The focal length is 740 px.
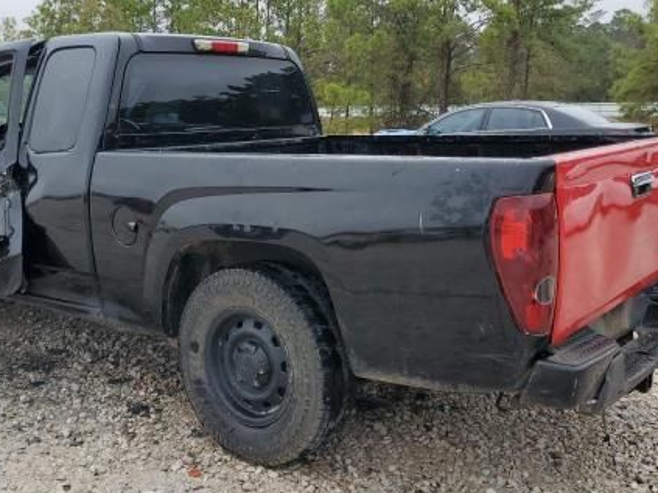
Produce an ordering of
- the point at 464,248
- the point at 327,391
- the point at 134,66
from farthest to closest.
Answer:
the point at 134,66 > the point at 327,391 > the point at 464,248

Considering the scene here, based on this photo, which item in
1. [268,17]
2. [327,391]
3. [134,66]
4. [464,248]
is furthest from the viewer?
[268,17]

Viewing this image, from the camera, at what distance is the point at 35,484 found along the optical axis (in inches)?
120

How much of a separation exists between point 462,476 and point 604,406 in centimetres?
80

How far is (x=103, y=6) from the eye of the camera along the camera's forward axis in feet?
95.5

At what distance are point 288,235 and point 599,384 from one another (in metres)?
1.23

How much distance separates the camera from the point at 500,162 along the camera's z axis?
7.96 ft

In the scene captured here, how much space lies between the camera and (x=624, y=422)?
12.3 feet

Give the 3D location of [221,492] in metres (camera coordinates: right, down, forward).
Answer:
(-0.44, 1.01, 3.04)

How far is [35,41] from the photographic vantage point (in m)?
4.06

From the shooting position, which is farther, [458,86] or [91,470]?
[458,86]

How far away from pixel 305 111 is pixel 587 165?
7.97ft

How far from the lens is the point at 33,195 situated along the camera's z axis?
380cm

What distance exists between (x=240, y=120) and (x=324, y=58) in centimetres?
2397

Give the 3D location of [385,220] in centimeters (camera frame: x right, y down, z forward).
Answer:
(20, -9, 263)

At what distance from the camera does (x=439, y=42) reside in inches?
1130

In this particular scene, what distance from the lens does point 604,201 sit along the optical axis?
2.73 metres

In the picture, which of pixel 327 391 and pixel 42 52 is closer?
pixel 327 391

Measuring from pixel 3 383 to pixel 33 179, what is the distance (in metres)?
1.20

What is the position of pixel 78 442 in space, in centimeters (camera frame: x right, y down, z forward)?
(-118, 93, 344)

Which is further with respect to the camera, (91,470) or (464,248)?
(91,470)

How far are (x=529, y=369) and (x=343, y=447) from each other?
1.18 m

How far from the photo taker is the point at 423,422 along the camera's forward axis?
3.69 meters
